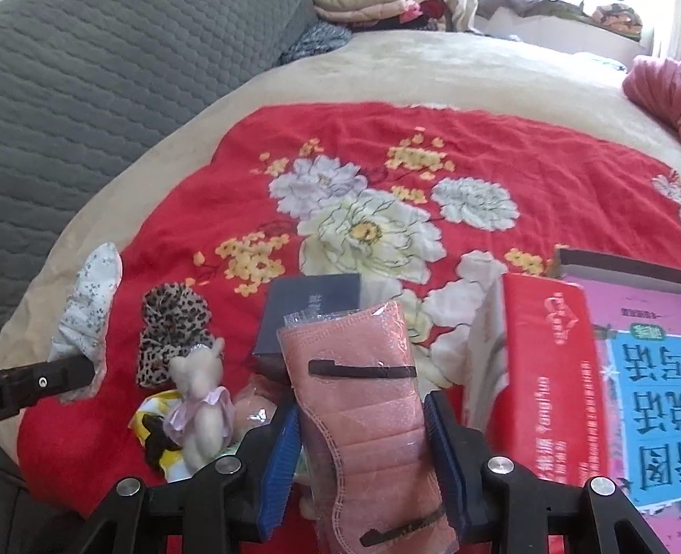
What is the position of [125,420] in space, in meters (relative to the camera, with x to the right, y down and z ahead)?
(-0.203, 0.125, 0.257)

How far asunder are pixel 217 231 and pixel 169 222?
8.2 cm

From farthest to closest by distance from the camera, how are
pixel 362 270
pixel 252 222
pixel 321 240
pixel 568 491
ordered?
pixel 252 222, pixel 321 240, pixel 362 270, pixel 568 491

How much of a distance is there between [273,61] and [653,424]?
1433mm

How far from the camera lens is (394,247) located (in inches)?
14.08

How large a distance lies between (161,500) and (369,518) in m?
0.065

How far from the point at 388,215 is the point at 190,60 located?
81.5 centimetres

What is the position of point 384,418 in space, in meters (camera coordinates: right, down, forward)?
(0.013, 0.043, 0.099)

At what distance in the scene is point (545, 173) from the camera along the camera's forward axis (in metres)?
0.427

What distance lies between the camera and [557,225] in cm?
35.7

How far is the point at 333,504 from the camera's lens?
0.095 m

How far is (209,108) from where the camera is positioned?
0.819 meters

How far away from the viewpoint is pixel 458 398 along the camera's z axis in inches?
9.38

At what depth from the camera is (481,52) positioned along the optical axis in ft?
3.356

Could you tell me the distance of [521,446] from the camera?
0.137 metres

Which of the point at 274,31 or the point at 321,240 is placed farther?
the point at 274,31

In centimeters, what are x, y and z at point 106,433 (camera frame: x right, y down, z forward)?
(-22.4, 13.8, 24.8)

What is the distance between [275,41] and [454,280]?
4.232 ft

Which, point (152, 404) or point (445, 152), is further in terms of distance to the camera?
point (445, 152)

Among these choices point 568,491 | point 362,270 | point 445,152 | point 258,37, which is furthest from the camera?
point 258,37

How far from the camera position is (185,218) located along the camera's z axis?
438 millimetres

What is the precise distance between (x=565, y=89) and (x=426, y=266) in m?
0.858

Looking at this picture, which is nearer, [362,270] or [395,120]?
[362,270]
